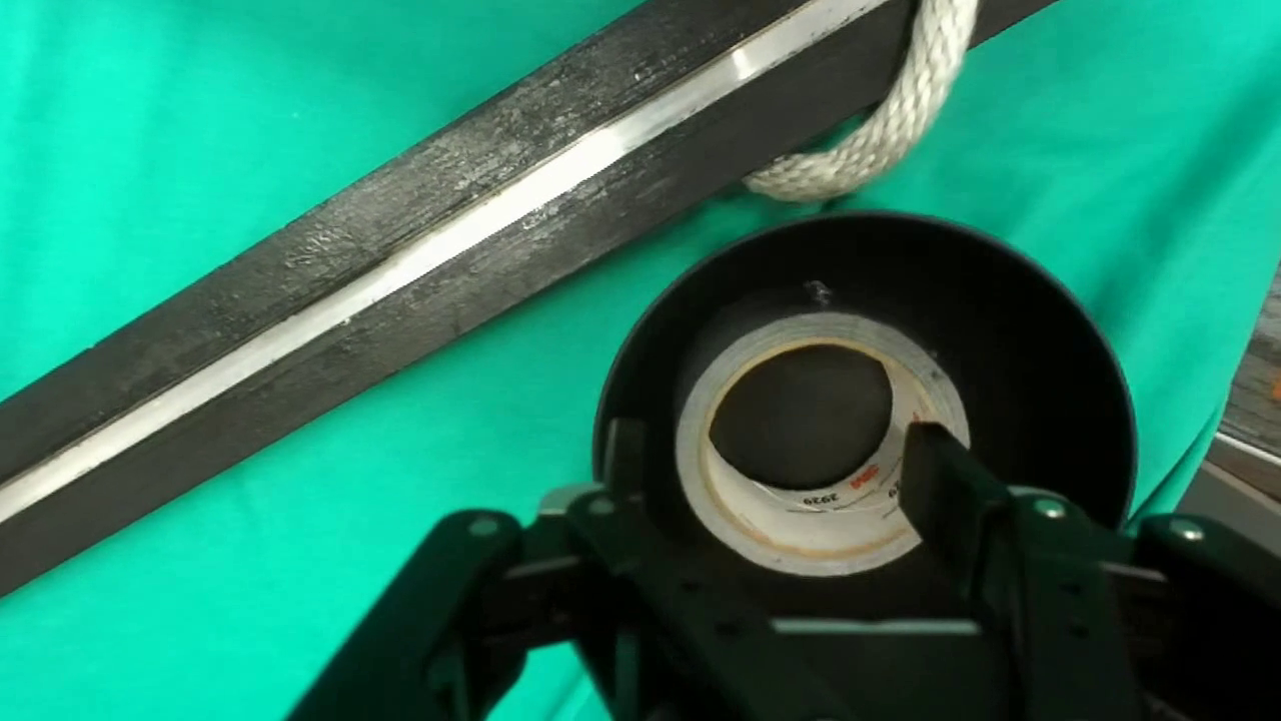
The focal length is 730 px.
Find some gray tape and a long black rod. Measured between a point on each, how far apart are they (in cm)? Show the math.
Gray tape: at (781, 522), depth: about 27.9 cm
Long black rod: at (330, 246), depth: about 27.0 cm
Gap across the image: about 19.7 cm
Depth gap = 27.9 - 27.0 = 0.9 cm
Distance = sqrt(gap across the image^2 + depth gap^2) = sqrt(19.7^2 + 0.9^2) = 19.7 cm
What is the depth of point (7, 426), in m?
0.29
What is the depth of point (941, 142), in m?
0.27
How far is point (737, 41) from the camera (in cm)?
24.5
